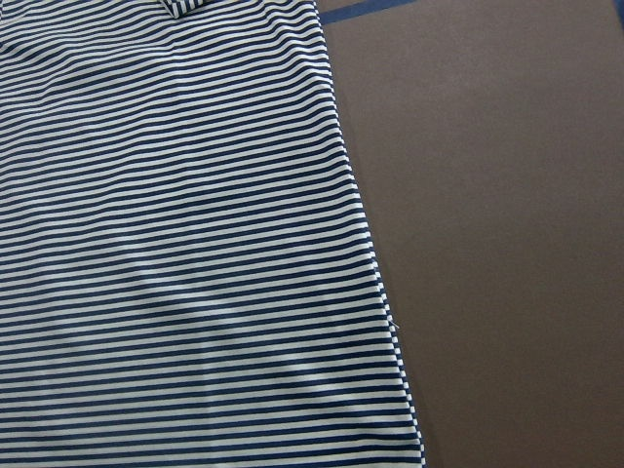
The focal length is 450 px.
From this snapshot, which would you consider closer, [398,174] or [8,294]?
[398,174]

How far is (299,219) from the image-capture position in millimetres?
284

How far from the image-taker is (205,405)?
0.897 feet

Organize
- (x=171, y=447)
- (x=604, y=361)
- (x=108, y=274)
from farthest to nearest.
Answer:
(x=108, y=274) → (x=171, y=447) → (x=604, y=361)

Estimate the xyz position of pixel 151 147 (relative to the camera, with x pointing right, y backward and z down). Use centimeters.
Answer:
(-11.6, -32.3, -6.1)

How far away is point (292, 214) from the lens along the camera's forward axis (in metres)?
0.286

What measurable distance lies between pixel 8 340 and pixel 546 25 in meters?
0.408

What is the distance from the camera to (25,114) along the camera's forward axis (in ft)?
1.130

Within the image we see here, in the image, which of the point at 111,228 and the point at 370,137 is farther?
the point at 111,228

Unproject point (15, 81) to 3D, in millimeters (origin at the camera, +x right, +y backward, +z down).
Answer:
(-235, -353, -119)

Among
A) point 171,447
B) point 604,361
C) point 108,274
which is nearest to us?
point 604,361

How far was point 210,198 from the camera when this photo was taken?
30.3cm

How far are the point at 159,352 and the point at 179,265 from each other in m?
0.056

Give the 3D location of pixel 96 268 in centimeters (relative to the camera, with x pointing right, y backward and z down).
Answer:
(-14.7, -30.6, 2.5)

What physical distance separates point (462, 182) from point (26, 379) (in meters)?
0.307

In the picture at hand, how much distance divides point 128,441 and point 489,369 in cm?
21.9

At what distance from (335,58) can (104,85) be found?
177mm

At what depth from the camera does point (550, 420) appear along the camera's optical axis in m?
0.238

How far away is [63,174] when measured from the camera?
1.080ft

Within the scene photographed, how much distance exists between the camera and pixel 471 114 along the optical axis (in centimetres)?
27.8

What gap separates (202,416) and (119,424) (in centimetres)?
5.5

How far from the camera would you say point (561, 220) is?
0.257 m

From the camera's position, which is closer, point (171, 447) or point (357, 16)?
point (171, 447)
